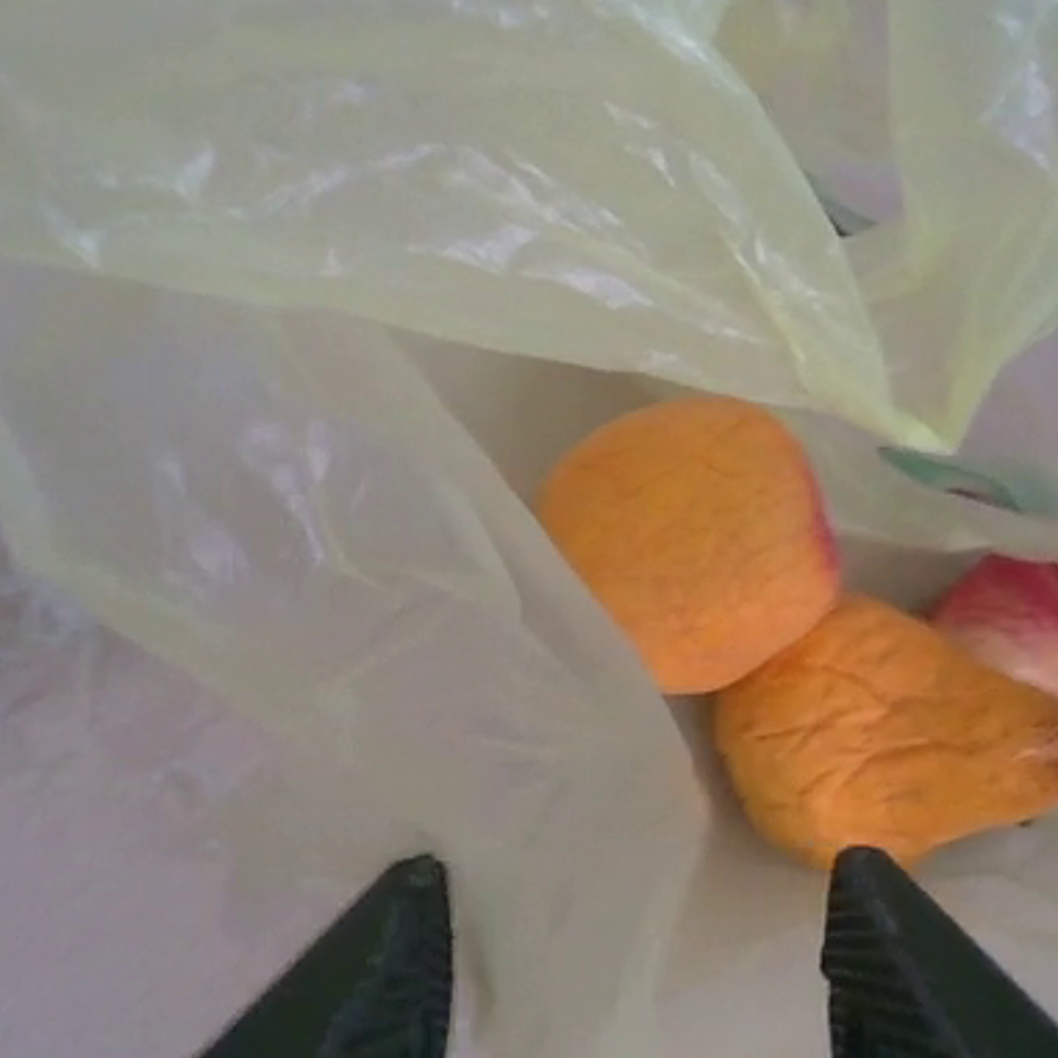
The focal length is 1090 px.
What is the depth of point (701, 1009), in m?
0.256
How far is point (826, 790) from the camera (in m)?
0.239
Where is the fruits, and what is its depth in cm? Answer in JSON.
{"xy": [692, 537], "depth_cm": 22.9}
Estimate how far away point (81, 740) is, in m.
0.211
